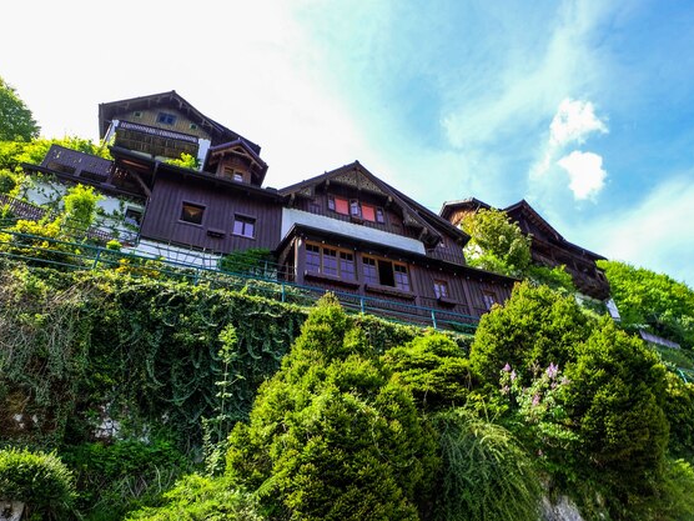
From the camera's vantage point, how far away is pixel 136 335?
8518 mm

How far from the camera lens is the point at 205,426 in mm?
7743

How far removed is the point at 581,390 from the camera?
784 cm

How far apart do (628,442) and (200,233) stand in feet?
53.6

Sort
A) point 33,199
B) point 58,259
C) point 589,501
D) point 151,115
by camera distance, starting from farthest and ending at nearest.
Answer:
1. point 151,115
2. point 33,199
3. point 58,259
4. point 589,501

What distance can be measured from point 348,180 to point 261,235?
6021 millimetres

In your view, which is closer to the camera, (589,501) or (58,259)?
(589,501)

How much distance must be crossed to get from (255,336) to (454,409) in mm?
4344

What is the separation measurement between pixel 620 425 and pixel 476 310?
40.3 feet

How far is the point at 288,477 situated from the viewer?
507cm

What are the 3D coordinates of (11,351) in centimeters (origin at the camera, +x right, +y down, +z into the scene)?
(-510, 139, 720)

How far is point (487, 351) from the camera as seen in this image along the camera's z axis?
917cm

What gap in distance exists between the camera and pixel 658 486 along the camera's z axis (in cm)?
784

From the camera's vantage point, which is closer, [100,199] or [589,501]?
[589,501]

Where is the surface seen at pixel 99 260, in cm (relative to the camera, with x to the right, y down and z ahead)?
(-533, 0, 1013)

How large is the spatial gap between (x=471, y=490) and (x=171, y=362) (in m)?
5.60

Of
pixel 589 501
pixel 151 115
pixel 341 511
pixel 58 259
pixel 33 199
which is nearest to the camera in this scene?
pixel 341 511

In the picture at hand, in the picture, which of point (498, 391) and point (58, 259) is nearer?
point (498, 391)

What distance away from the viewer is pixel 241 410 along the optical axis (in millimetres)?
8382

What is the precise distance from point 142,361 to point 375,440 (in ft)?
16.3

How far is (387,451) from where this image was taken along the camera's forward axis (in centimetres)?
541

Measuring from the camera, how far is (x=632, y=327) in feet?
104

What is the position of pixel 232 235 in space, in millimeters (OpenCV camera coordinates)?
(-4833, -1059, 19765)
